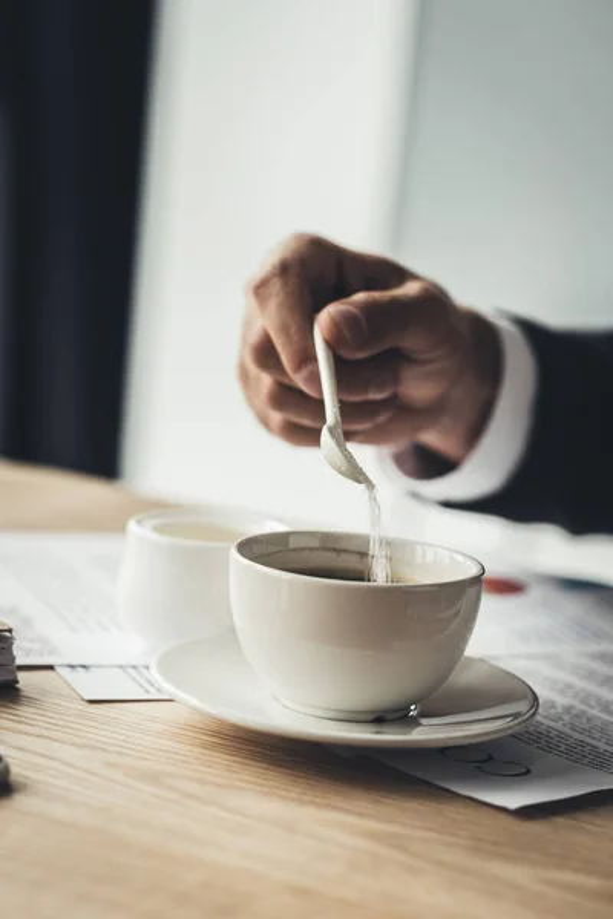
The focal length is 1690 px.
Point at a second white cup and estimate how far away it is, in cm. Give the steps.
Position in the image: (181, 572)
Edges: (135, 634), (227, 507)
Apparent size = √((227 - 135)² + (634 - 507)²) = 157 px
Physical size ≈ 6.9 cm
Depth = focal length · physical size / apparent size = 1690 · 6.9 / 157 = 74.3 cm
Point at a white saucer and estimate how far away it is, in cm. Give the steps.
Position in the image: (256, 711)
Edges: (155, 677), (532, 717)
Apparent size = √((532 - 155)² + (717 - 677)²) = 379 px
Physical size ≈ 15.1 cm
Depth = focal length · physical size / apparent size = 1690 · 15.1 / 379 = 67.3 cm
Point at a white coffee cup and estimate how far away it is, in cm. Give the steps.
Position in the image: (350, 622)
Edges: (233, 610), (469, 634)
Apparent size = √((469 - 233)² + (634 - 610)²) = 237 px
Physical size ≈ 9.1 cm
Depth = focal length · physical size / apparent size = 1690 · 9.1 / 237 = 64.9 cm
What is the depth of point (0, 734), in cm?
64.2
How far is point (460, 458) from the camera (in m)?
1.07
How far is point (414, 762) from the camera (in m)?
0.65
